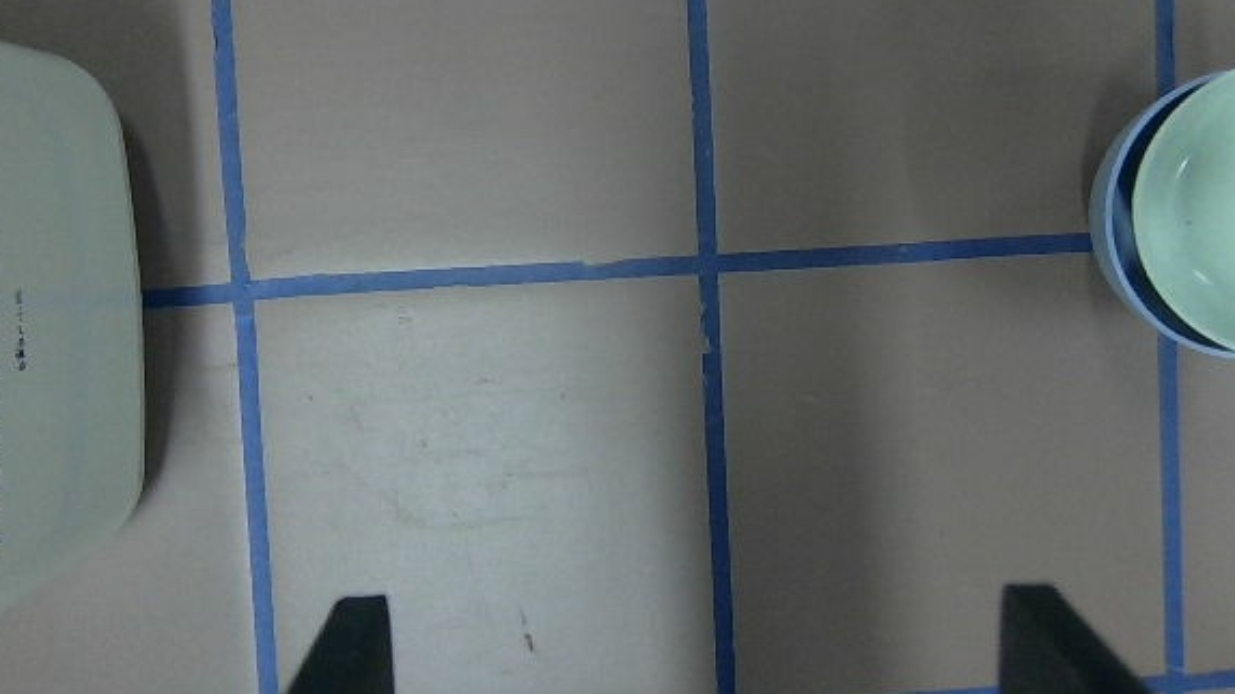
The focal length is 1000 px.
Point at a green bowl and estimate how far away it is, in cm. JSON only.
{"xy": [1216, 175], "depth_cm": 50.3}
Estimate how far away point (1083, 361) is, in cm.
52.0
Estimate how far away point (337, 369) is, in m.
0.513
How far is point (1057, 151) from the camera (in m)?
0.514
